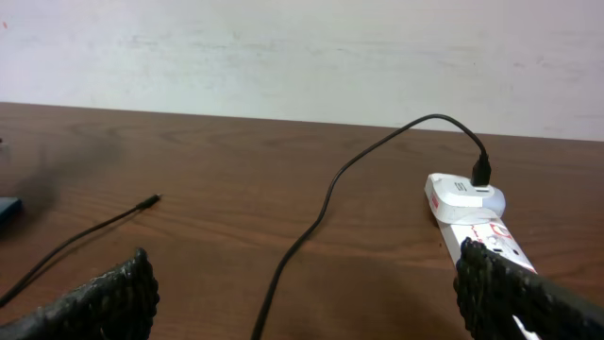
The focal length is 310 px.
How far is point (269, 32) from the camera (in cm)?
55.0
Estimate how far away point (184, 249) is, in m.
0.325
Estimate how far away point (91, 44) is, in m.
0.604
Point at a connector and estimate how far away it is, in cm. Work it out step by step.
Location: (481, 170)
Edge pixels: (479, 185), (484, 154)
Size in the image = sqrt((484 - 479)^2 + (185 - 154)^2) = 31 px
Physical size ≈ 3.4 cm
Depth = focal length * physical size / size in the image = 310 * 3.4 / 31 = 34.0 cm
